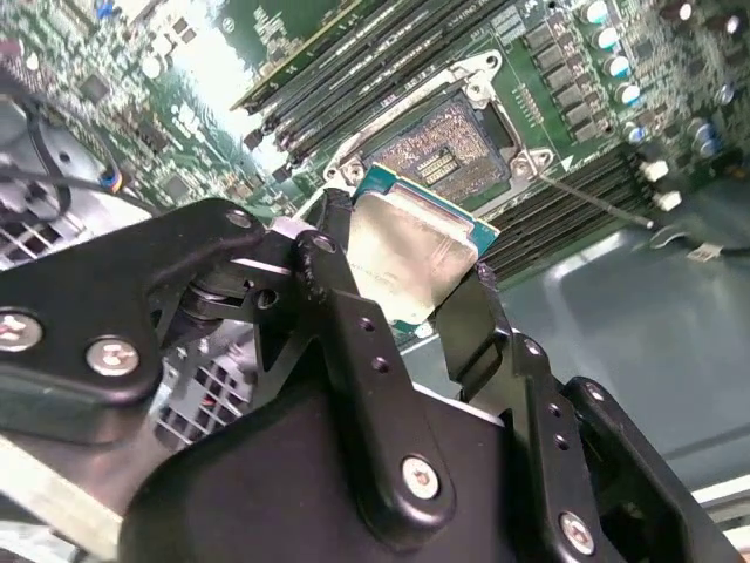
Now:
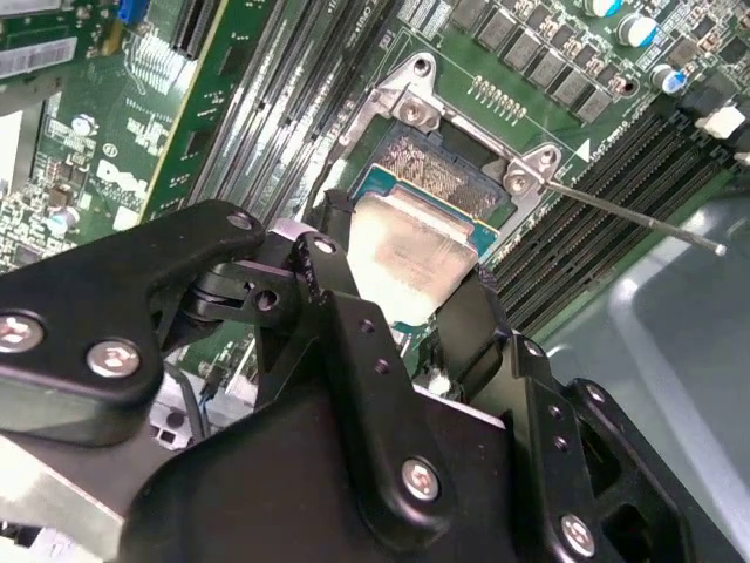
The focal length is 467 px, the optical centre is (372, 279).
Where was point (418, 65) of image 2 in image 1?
[489, 59]
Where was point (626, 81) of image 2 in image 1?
[608, 124]
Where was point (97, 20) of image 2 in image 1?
out of view
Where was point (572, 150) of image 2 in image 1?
[560, 159]
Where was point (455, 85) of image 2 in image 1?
[506, 83]
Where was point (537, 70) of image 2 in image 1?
[562, 94]
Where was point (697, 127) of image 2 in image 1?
[640, 169]
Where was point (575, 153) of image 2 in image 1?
[561, 162]
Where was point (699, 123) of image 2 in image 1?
[642, 166]
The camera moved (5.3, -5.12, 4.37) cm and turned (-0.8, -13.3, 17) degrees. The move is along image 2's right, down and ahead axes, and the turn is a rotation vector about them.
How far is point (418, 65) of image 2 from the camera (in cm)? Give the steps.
Same point in image 1: (489, 59)
Lens distortion: small
Without the rotation = (489, 59) rotated by (0.8, 13.3, -17) degrees = (534, -9)
Parallax in x = 534 - 418 = 116 px
Pixels from centre = 534 - 372 = 162 px
Depth = (focal length * move right - pixels from centre * move ahead) / parallax = (467 * 5.3 - 162 * 4.37) / 116 = (2475.1 - 707.94) / 116 = 1767.16 / 116 = 15.2 cm
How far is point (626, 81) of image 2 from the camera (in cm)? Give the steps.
Same point in image 1: (608, 124)
Lens distortion: small
Without the rotation = (608, 124) rotated by (0.8, 13.3, -17) degrees = (695, 3)
Parallax in y = 3 - 81 = -78 px
Pixels from centre = 3 - 279 = -276 px
Depth = (focal length * move down - pixels from centre * move ahead) / parallax = (467 * (-5.12) - (-276) * 4.37) / (-78) = (-2391.04 - (-1206.12)) / (-78) = -1184.92 / (-78) = 15.2 cm
